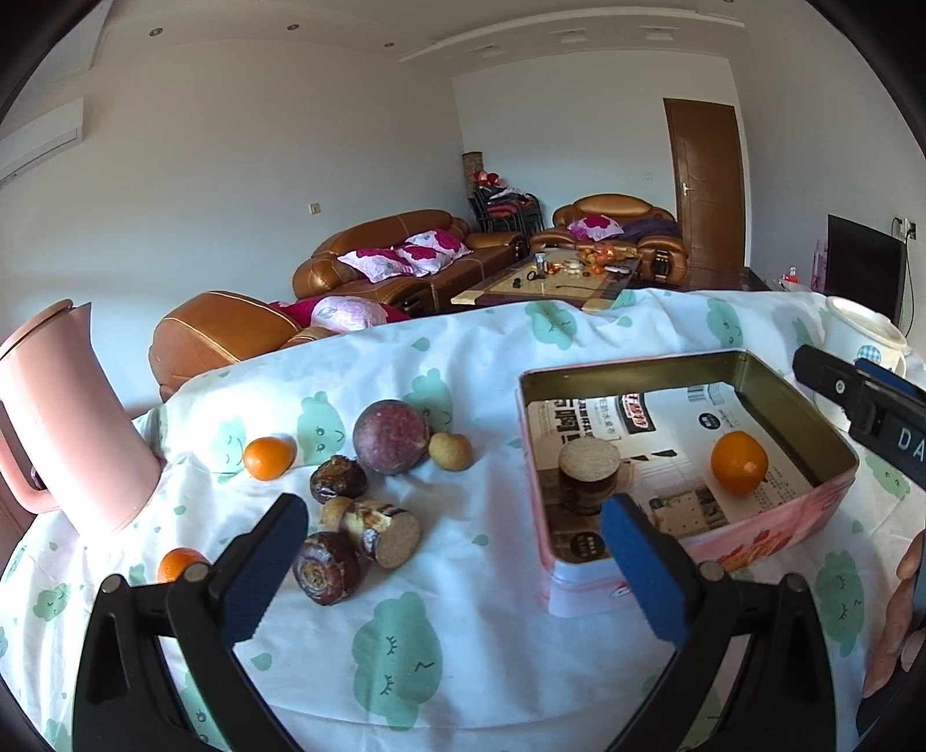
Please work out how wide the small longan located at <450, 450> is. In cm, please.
2.9 cm
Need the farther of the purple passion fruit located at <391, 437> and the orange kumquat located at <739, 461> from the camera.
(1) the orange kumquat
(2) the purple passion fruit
2
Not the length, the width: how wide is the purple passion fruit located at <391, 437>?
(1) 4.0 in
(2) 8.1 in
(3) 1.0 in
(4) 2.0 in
4
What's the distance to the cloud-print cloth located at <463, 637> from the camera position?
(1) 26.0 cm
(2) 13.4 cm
2
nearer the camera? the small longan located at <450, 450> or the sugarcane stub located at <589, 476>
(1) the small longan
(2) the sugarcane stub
2
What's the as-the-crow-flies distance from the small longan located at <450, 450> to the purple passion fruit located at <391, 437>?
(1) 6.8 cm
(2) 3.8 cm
2
